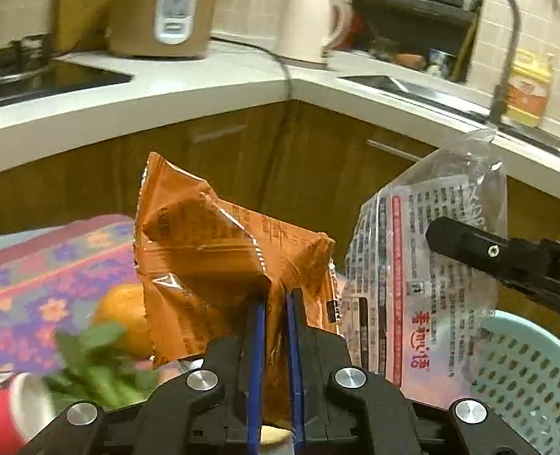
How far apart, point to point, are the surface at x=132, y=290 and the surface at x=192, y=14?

68.3cm

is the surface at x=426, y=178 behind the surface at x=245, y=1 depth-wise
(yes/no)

no

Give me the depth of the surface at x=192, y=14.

72.7cm

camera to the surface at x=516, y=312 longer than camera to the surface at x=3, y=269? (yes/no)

yes

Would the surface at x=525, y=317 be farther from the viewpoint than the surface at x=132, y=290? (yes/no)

yes

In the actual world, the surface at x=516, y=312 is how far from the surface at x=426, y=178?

72.5cm

